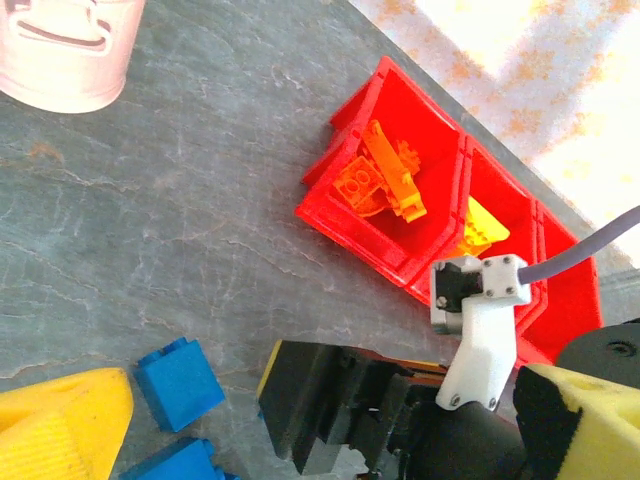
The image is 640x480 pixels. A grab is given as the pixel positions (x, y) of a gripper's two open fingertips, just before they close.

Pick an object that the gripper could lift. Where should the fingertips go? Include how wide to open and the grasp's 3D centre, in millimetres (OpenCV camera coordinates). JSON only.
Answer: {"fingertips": [[127, 409], [212, 360]], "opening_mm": 55, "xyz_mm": [-85, 85, 234]}

